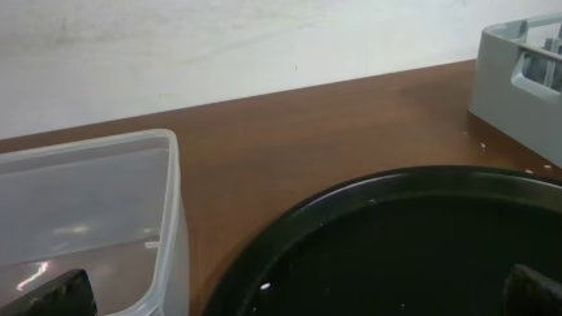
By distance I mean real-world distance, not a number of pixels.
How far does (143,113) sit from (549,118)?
1.680 feet

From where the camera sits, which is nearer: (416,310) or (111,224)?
(416,310)

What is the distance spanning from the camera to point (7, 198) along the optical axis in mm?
345

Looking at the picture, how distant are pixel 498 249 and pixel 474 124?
0.701 feet

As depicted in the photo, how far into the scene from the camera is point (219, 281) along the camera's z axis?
0.313 m

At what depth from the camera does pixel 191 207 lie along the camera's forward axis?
42.0 cm

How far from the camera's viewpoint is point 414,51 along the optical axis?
0.647 m

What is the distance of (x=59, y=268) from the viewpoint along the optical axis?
36.6 cm

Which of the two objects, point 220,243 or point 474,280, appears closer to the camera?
point 474,280

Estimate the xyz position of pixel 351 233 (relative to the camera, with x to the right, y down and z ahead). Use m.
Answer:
(0.060, 0.064, 0.358)

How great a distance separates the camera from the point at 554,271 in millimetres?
298

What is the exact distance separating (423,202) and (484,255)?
0.074 meters

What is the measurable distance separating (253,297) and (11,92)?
0.462 metres

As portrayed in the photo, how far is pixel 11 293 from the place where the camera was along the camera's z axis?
348mm

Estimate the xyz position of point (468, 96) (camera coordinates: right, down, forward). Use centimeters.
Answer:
(25.4, -8.3, 55.5)

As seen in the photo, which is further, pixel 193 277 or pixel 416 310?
pixel 193 277

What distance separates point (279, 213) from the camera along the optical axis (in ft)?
1.300
